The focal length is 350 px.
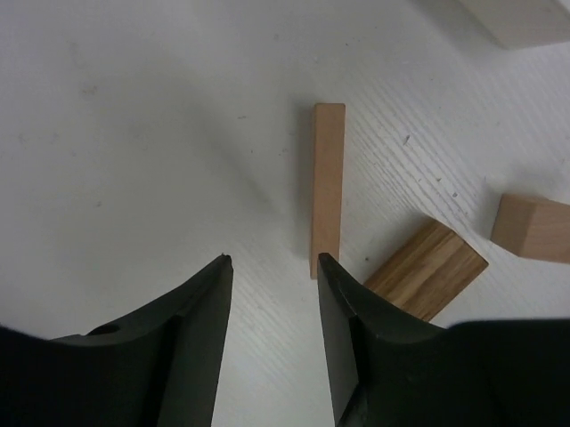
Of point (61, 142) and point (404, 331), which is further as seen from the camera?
point (61, 142)

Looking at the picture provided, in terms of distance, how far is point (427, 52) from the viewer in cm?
18.5

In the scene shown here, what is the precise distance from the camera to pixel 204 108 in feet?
0.634

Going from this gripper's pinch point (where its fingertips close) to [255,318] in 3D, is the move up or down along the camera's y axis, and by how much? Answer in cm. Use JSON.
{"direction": "down", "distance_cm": 4.5}

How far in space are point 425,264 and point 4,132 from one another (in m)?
0.244

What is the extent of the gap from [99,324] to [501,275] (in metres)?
0.255

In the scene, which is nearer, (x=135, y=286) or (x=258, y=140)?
(x=258, y=140)

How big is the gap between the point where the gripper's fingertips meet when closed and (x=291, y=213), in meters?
0.061

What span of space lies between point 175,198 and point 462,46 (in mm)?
178

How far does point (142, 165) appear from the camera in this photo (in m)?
0.201

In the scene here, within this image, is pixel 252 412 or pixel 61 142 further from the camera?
pixel 252 412

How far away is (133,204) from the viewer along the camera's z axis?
0.677ft

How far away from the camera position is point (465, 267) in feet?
0.593

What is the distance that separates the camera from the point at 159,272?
21.6 centimetres

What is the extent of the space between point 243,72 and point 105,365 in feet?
0.562

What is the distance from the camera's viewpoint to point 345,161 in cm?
19.9

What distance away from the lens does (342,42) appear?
18.4 cm

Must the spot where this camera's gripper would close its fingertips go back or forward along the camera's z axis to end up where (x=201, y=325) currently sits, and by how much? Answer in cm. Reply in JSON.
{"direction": "back", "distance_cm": 5.7}

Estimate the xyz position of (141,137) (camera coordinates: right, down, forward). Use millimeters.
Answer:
(-82, -44, 197)

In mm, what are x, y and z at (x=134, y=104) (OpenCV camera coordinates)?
(-84, -62, 193)

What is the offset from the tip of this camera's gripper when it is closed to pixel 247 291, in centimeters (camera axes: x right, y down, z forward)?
(-1.9, 2.7, 6.9)

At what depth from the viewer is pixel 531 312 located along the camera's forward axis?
0.219 m

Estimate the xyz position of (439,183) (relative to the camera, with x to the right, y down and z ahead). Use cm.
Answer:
(8.8, -1.9, 20.1)

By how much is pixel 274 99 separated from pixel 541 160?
0.507ft

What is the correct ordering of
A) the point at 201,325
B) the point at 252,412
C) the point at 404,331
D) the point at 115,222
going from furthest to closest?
the point at 252,412 → the point at 115,222 → the point at 201,325 → the point at 404,331

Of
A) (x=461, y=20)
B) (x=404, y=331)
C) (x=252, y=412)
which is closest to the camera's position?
(x=404, y=331)

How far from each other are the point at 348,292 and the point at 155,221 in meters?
0.147
